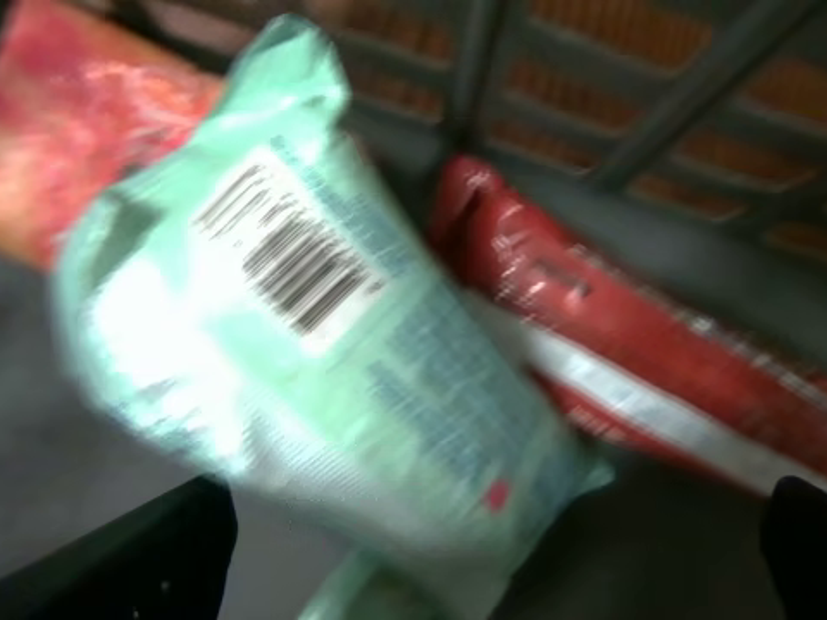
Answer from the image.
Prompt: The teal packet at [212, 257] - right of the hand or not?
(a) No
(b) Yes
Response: a

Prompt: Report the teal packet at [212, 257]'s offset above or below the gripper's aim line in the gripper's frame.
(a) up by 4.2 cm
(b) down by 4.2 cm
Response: a

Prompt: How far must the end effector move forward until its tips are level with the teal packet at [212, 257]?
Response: 1.0 cm

